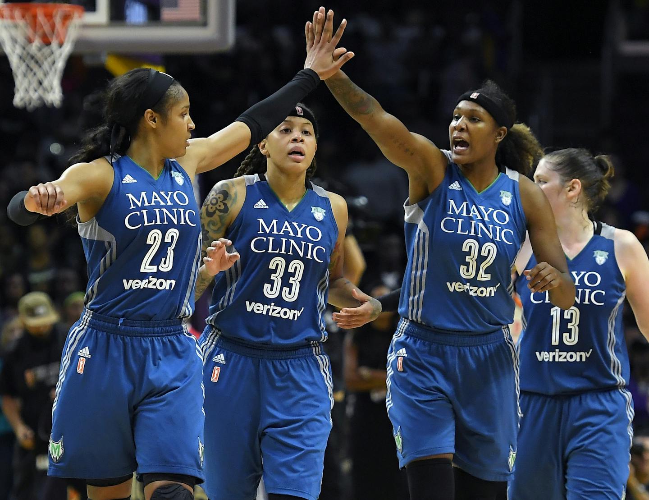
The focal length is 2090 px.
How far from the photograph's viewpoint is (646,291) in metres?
11.4

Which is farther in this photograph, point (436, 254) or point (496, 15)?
point (496, 15)

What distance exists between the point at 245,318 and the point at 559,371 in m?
1.88

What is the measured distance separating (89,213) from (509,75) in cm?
2305

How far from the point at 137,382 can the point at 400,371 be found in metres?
1.86

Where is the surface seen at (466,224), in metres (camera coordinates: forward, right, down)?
(10.37, 0.71, -0.13)

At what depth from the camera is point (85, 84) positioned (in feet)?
95.8

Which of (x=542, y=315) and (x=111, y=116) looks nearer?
(x=111, y=116)

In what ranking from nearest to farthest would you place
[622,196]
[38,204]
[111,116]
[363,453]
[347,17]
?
1. [38,204]
2. [111,116]
3. [363,453]
4. [622,196]
5. [347,17]

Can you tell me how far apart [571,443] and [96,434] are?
3.17m

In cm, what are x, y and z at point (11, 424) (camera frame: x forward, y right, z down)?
(1887, -283, 157)

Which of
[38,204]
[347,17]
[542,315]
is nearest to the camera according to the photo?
[38,204]

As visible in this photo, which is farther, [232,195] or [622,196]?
[622,196]

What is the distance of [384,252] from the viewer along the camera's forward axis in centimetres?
2158

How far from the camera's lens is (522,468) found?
11312 millimetres

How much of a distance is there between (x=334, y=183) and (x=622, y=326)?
5254mm

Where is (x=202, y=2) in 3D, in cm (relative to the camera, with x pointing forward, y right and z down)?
(1562, -91, -185)

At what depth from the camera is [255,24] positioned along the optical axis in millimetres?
31891

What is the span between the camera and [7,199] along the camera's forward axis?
87.9ft

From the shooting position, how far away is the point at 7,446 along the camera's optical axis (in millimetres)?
20141

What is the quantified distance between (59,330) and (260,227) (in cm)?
856

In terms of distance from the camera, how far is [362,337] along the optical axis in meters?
18.3

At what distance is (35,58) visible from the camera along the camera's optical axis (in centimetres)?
1584
